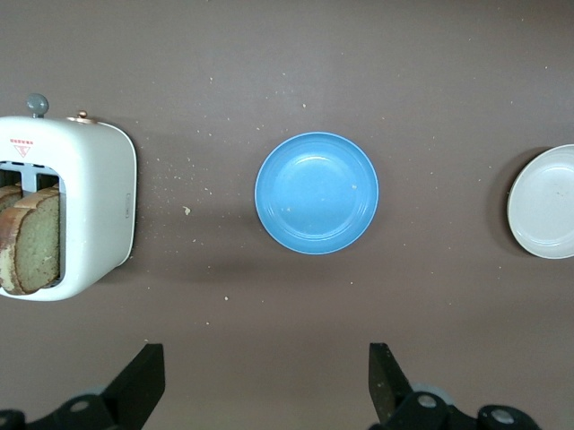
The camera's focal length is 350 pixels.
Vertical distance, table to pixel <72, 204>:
16 centimeters.
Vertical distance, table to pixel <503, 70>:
0 centimeters.
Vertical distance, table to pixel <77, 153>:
16 centimeters.
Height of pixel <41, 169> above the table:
16 centimeters.
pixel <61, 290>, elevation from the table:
16 centimeters.
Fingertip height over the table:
42 centimeters.
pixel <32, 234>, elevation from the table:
20 centimeters.
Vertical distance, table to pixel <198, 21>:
0 centimeters.
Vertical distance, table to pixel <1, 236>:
23 centimeters.
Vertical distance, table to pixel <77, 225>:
16 centimeters.
